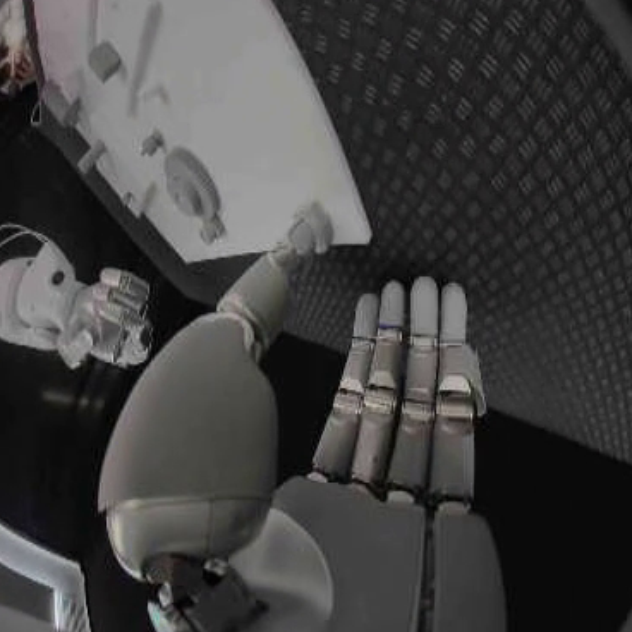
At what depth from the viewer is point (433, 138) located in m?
0.083

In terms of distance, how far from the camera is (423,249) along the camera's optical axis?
0.125 metres

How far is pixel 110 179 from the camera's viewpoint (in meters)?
0.254

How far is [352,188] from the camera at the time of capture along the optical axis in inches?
4.69

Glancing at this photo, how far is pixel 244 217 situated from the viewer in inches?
7.37

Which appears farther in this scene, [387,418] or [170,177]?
[170,177]

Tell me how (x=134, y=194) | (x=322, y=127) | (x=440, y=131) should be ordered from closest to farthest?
(x=440, y=131) → (x=322, y=127) → (x=134, y=194)

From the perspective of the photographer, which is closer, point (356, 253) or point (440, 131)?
point (440, 131)

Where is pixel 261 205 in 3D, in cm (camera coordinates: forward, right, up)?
(16.5, -4.0, 6.7)

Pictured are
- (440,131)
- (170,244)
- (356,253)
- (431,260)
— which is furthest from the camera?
(170,244)

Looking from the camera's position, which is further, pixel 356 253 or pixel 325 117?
pixel 356 253

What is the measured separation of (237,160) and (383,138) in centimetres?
9.8

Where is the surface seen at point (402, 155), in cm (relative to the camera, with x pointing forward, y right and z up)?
(9.6, 4.0, 6.0)

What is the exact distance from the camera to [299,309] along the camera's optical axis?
269 millimetres

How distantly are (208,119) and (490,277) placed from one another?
0.610ft

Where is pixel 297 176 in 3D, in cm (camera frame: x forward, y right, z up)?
(13.0, -1.0, 6.7)

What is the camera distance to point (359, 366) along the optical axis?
0.392 feet

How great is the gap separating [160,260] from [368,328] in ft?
1.995

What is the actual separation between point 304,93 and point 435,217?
0.260 feet

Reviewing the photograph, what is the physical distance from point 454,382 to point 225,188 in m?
0.185

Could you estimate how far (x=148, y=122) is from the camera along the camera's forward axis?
14.5cm

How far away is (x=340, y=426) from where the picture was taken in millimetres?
105

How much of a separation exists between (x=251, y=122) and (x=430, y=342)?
13.5cm
